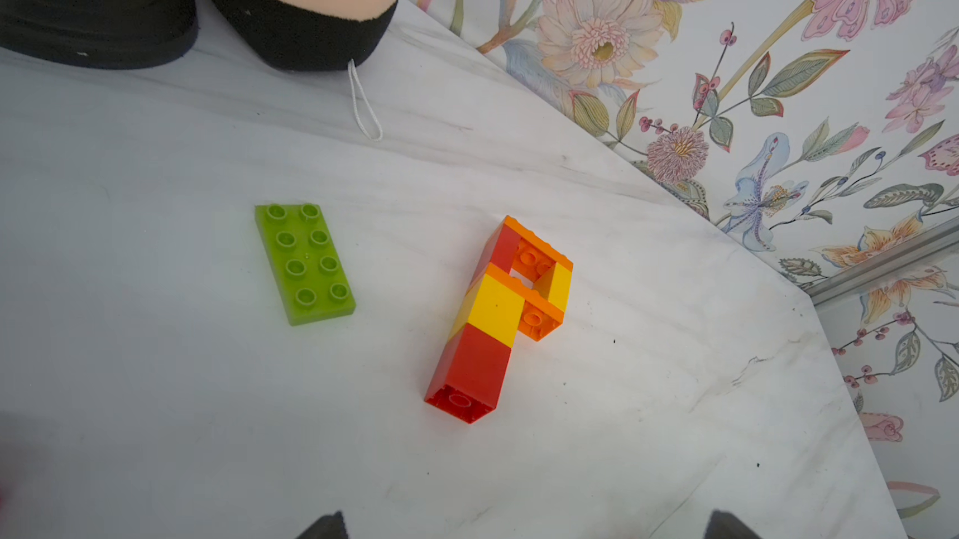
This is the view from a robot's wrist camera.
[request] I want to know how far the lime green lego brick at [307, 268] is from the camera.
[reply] About 7.8 in.
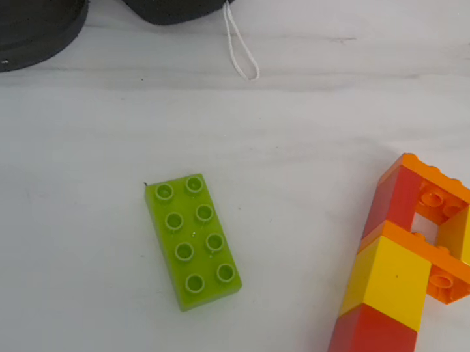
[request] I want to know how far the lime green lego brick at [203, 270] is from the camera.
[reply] About 8.6 in.
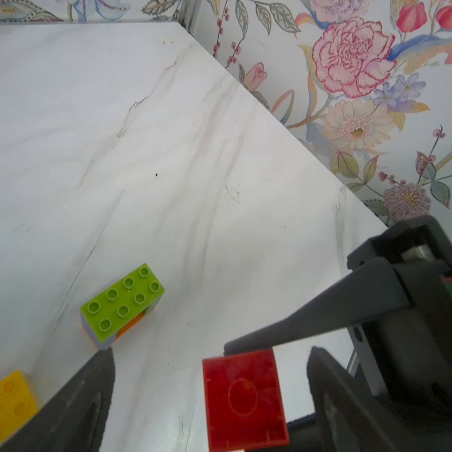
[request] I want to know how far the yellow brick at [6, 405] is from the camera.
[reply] About 6.8 in.
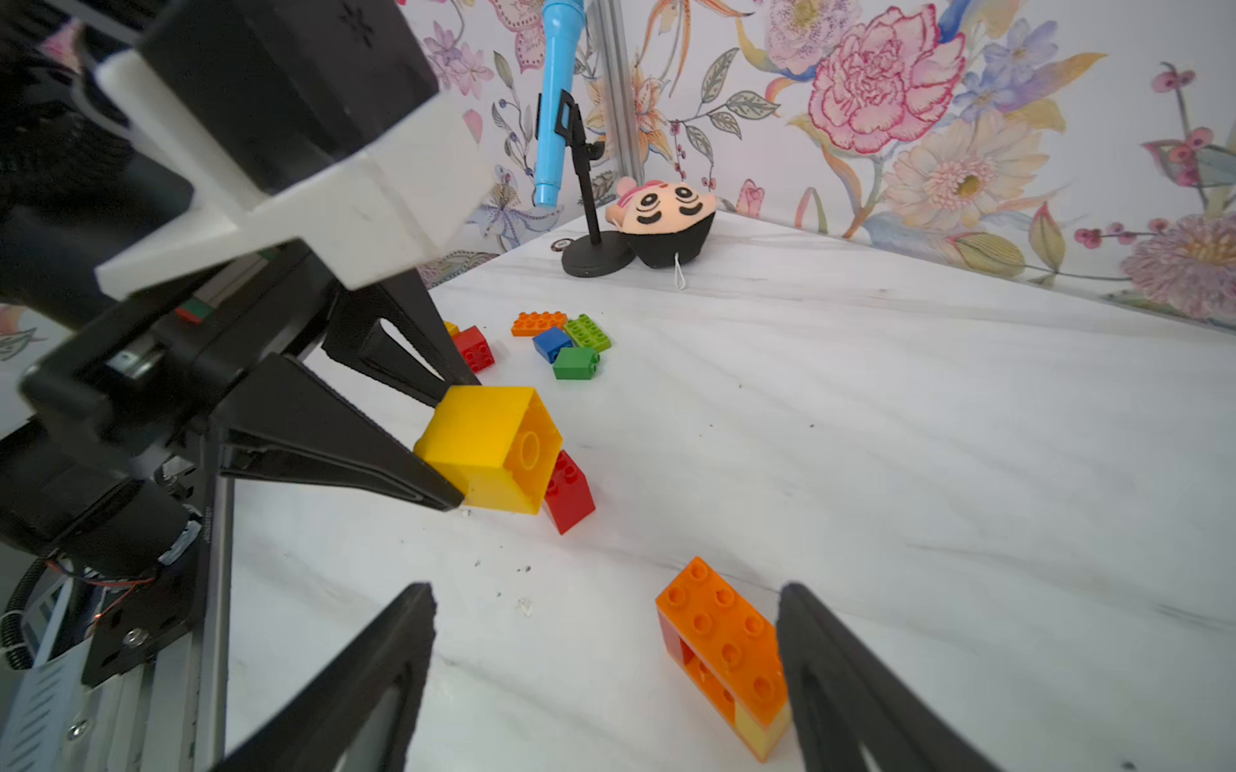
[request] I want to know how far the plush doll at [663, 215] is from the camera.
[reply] About 20.7 in.
